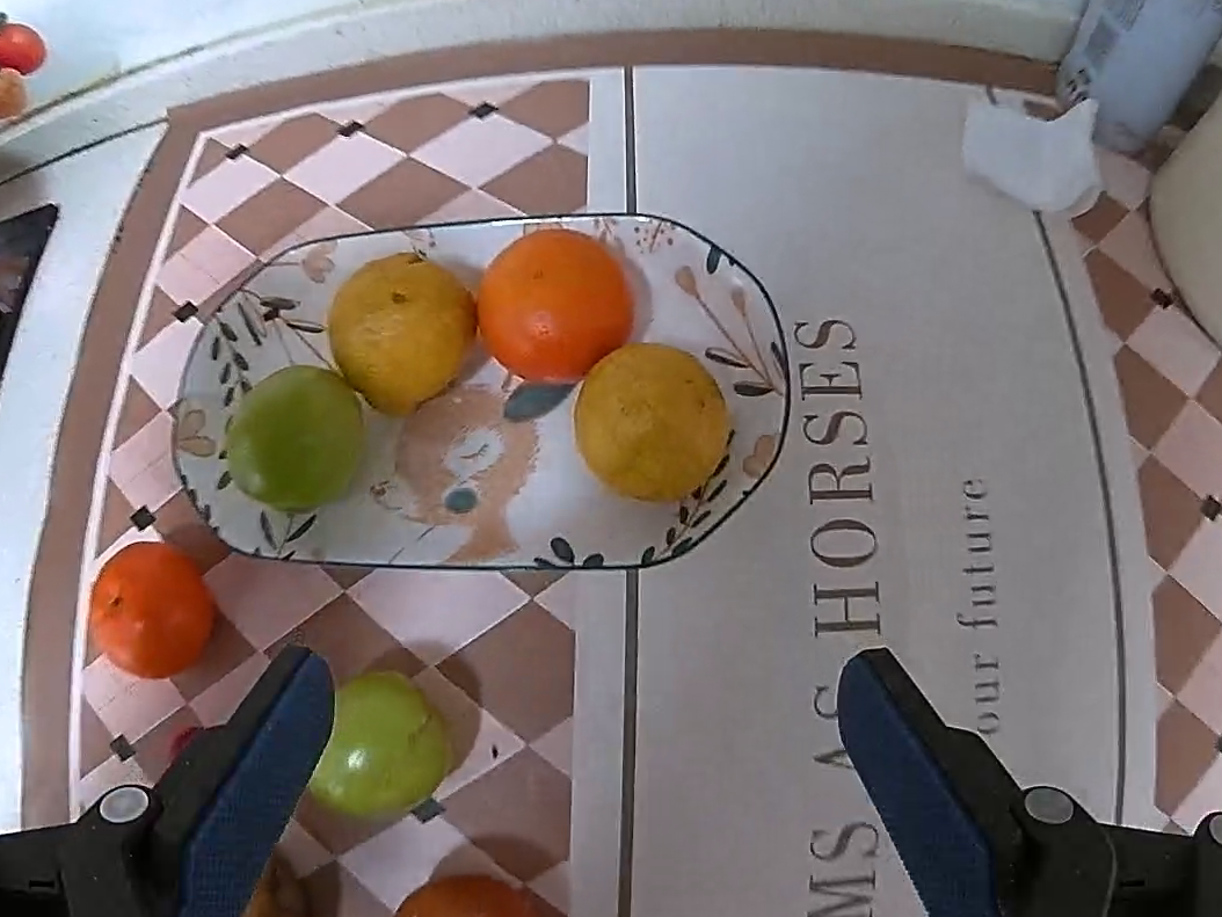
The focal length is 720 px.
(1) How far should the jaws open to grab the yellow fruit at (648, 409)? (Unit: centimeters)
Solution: 5.5 centimeters
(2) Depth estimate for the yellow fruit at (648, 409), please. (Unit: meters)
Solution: 0.245 meters
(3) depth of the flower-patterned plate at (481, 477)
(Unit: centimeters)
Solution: 29.7 centimeters
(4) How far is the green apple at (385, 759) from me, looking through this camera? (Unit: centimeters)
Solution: 23.0 centimeters
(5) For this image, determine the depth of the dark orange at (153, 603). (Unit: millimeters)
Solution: 261 millimeters
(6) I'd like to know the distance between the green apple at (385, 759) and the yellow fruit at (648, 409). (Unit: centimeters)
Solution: 15.4 centimeters
